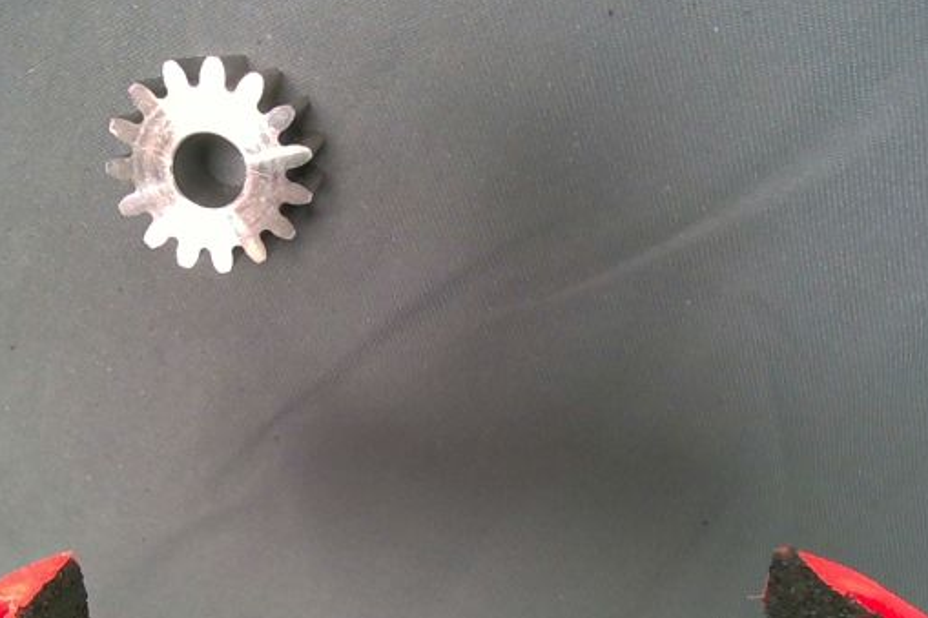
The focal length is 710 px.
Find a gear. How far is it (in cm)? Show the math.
Location: (205, 110)
Endpoints: (149, 89), (265, 230)
Size in pixels = sqrt((265 - 149)**2 + (230 - 89)**2) = 183 px
Physical size ~ 3.3 cm
Distance from the camera = focal length * physical size / size in pixels = 710 * 3.3 / 183 = 12.8 cm
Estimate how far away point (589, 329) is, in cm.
17.3
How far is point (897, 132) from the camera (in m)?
0.151
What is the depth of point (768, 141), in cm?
15.2
